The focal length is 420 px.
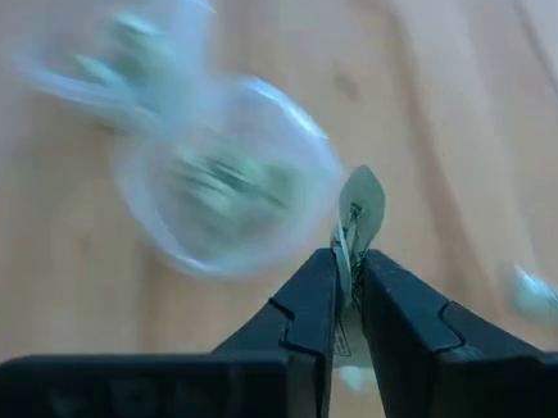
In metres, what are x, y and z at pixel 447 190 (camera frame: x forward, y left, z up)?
(0.238, -0.099, 0.011)

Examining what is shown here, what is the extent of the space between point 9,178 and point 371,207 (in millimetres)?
228

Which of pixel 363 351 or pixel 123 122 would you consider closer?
pixel 363 351

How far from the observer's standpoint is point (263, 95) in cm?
20.7

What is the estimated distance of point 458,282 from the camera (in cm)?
21.8

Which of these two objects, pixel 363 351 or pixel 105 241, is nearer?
pixel 363 351

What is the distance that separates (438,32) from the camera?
283 mm

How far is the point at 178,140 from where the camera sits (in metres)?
0.211

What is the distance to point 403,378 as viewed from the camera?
7.4 centimetres

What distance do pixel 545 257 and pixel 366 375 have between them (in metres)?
0.120

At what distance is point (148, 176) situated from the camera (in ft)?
0.657

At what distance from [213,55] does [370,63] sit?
10.5 centimetres

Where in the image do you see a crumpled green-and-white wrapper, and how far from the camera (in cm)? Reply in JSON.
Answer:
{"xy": [357, 219], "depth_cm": 11.5}

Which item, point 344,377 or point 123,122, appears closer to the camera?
point 344,377

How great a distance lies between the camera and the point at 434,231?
0.754 ft

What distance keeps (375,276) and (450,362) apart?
34 millimetres

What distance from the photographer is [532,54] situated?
0.273 m

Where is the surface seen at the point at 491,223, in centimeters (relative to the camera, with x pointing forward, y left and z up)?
(23.0, -12.2, -0.8)
